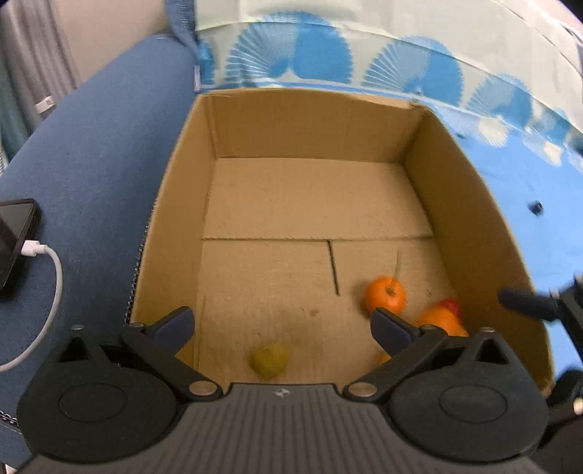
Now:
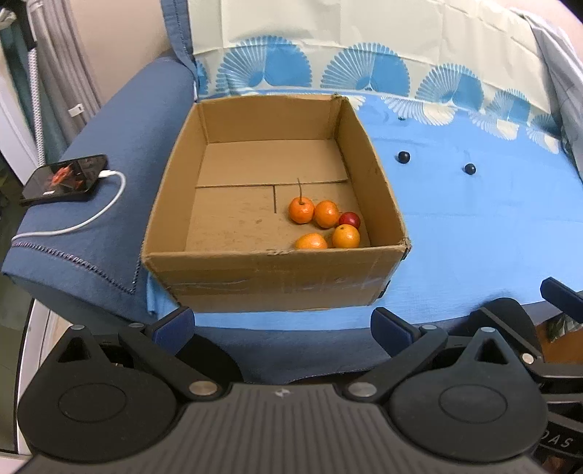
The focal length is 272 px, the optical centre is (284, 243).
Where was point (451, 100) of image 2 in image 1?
[500, 115]
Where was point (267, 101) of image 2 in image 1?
[316, 100]
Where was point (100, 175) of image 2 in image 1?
[23, 251]
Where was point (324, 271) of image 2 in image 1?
hidden
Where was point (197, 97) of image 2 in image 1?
[199, 88]
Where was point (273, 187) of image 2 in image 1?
[329, 243]
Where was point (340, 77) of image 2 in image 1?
[387, 75]
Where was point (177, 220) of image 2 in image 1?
hidden
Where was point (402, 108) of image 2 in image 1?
[458, 122]
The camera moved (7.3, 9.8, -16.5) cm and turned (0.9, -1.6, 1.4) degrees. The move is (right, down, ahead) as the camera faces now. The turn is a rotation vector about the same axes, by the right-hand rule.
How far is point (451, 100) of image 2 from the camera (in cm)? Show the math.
Same point in image 1: (500, 115)
Lens distortion: too large to triangulate
Depth ≈ 66.1 cm
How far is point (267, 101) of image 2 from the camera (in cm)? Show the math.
Same point in image 1: (316, 100)
Lens distortion: too large to triangulate
Depth ≈ 44.7 cm
